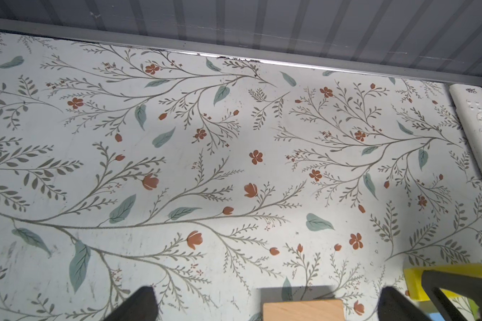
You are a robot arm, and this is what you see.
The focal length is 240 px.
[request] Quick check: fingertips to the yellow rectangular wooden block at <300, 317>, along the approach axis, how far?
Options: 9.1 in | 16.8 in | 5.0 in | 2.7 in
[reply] 2.7 in
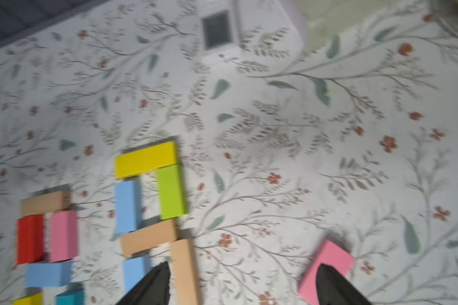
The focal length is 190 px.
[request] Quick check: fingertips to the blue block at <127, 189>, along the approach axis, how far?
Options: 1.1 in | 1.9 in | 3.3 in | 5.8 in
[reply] 5.8 in
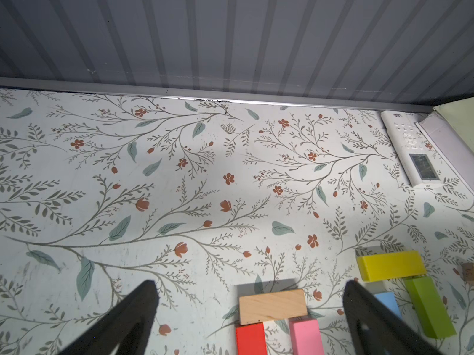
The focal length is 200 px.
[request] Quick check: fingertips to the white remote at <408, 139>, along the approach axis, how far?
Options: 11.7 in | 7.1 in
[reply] 11.7 in
